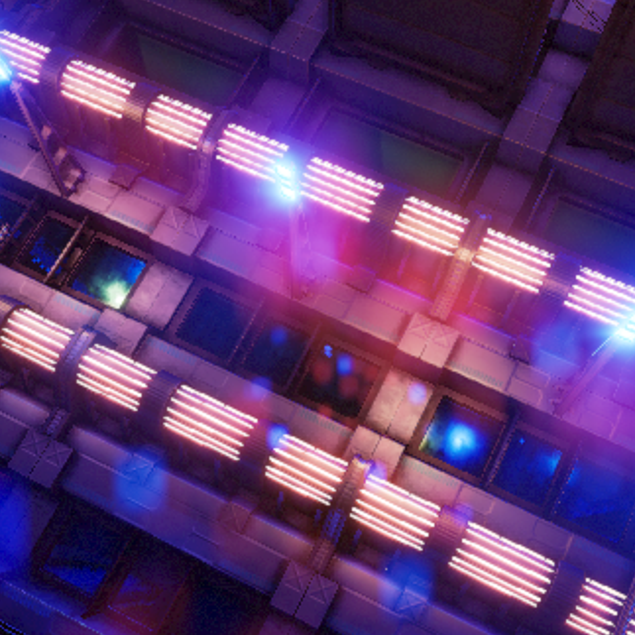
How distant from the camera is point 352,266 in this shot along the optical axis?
38.7 ft

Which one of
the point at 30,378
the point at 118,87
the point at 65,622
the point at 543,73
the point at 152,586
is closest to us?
the point at 65,622

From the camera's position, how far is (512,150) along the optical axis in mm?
12439

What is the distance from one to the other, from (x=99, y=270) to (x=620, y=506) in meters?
10.7

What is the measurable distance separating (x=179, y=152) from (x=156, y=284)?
2465 mm

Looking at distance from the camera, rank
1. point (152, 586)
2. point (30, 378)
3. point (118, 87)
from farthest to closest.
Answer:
point (118, 87)
point (30, 378)
point (152, 586)

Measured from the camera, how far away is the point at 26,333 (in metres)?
10.8

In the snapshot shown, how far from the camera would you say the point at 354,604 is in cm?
935

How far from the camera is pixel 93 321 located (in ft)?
38.4

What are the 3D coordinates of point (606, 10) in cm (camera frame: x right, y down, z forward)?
(582, -599, 1331)

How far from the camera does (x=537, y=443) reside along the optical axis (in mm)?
10799

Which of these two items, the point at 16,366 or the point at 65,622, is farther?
the point at 16,366

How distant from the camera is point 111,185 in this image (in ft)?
42.1

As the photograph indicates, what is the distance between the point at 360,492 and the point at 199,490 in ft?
9.28

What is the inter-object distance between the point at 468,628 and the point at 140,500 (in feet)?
18.7

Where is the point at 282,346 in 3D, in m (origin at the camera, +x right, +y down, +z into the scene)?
(-0.64, 0.63, 11.96)

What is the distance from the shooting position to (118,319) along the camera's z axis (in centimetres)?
1153

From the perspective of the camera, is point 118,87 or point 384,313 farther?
point 118,87

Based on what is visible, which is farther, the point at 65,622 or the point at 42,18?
the point at 42,18

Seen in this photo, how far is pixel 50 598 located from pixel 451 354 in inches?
308

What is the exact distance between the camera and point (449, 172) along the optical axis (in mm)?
13149

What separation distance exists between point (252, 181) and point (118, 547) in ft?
22.8

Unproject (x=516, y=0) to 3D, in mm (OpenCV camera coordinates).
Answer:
(3323, -5107, 11122)
